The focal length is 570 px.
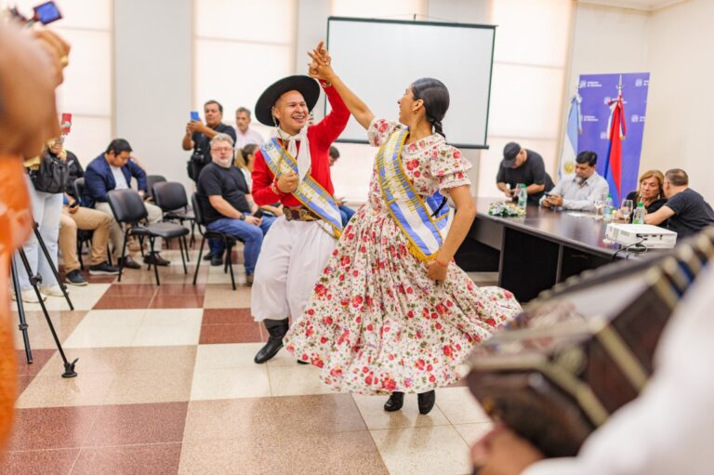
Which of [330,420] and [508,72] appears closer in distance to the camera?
[330,420]

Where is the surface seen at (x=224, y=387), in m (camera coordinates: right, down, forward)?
(-0.65, 0.74, 2.80)

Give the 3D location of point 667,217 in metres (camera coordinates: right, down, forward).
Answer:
(2.32, -0.15, 4.24)

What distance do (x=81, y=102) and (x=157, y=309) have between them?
3.94 meters

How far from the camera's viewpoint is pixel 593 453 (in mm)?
521

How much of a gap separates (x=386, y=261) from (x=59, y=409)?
62.4 inches

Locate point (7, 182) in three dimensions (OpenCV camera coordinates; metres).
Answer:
(-0.52, -0.08, 0.85)

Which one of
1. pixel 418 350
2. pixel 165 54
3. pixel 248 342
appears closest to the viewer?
pixel 418 350

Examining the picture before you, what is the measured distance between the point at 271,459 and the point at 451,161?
4.35 ft

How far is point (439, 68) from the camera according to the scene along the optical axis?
23.7ft

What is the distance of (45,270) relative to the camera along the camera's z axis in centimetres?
412

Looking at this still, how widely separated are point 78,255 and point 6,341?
5040 millimetres

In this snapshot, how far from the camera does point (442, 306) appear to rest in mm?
2328

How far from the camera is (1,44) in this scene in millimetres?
689

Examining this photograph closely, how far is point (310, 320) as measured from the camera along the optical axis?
8.01ft

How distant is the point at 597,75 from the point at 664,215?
371 centimetres

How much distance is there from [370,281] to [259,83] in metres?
5.44

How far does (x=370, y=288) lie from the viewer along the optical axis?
93.0 inches

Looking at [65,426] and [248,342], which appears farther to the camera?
[248,342]

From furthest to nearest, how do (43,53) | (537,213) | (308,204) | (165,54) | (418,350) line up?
1. (165,54)
2. (537,213)
3. (308,204)
4. (418,350)
5. (43,53)

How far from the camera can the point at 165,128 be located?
6945 millimetres

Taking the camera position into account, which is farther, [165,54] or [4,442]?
[165,54]

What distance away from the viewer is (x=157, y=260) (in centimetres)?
546
